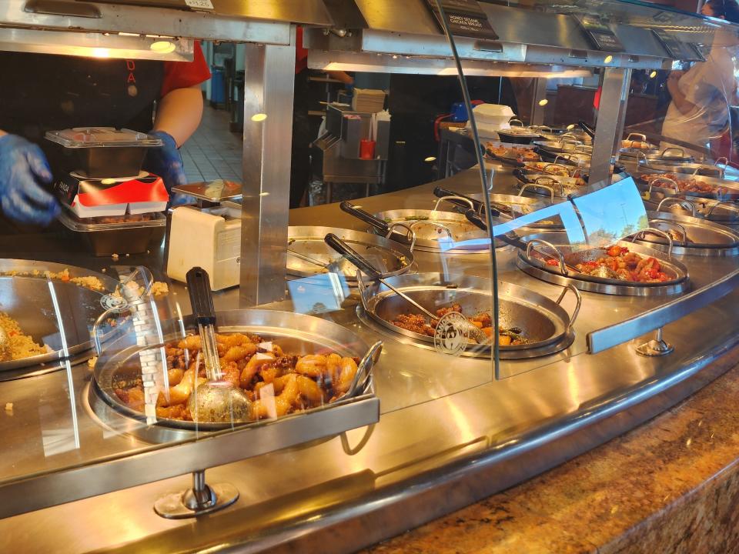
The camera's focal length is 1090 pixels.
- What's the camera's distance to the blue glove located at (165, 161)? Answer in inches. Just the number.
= 87.0
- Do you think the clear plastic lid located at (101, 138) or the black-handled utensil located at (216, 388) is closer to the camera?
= black-handled utensil
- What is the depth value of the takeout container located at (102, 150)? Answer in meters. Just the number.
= 1.792
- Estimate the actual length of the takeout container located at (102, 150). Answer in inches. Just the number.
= 7.5
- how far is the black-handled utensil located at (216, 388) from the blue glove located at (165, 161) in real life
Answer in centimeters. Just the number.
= 83.1
